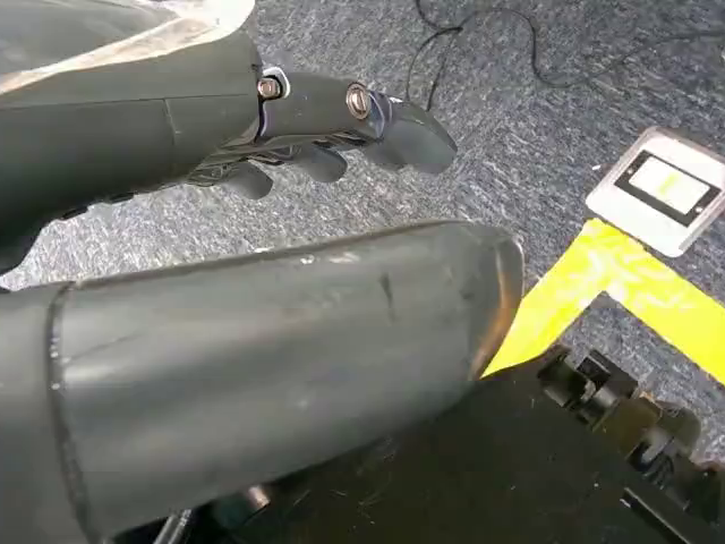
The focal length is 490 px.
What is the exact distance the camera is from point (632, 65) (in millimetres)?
668

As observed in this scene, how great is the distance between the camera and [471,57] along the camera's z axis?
76.8 centimetres

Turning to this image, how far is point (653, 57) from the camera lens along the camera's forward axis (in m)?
0.66

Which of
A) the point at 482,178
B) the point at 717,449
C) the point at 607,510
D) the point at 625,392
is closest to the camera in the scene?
the point at 607,510

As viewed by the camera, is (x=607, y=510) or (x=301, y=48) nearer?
(x=607, y=510)

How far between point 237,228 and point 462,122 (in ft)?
1.42

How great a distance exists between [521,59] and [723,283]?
1.325 feet

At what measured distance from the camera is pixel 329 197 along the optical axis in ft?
2.68

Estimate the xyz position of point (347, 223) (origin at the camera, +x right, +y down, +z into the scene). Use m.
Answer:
(-0.027, -0.078, 0.787)

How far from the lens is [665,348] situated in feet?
1.90

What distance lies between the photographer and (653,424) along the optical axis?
19.0cm

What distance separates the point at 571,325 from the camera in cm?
62.3

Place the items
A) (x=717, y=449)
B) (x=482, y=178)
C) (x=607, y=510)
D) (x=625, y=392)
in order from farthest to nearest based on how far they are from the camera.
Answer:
(x=482, y=178) → (x=717, y=449) → (x=625, y=392) → (x=607, y=510)

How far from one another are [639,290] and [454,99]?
0.38m

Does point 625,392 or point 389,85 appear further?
point 389,85

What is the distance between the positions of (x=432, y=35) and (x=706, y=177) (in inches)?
17.93

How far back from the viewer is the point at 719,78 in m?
0.62

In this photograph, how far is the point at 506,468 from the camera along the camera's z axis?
0.14m

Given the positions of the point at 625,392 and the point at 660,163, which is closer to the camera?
the point at 625,392

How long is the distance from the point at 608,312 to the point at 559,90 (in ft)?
1.04

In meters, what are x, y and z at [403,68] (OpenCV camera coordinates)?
(0.067, -0.339, 0.816)

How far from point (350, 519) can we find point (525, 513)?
0.05 metres

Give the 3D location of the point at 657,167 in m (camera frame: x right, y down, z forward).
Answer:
(0.365, -0.130, 0.625)
